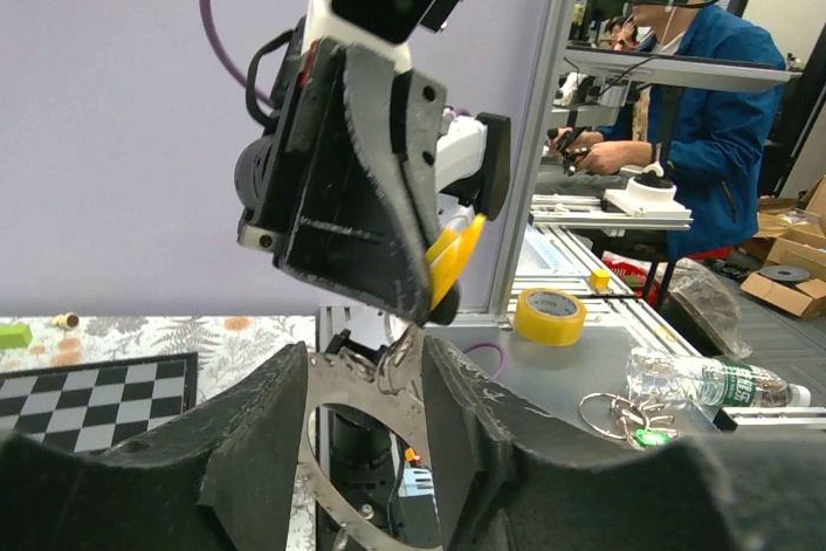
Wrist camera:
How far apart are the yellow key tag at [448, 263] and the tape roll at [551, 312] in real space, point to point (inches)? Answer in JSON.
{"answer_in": 27.0}

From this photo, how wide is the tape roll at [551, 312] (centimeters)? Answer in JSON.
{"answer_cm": 10.1}

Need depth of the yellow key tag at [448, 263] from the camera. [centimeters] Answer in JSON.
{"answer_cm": 16.2}

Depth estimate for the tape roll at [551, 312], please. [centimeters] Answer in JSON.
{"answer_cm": 79.5}

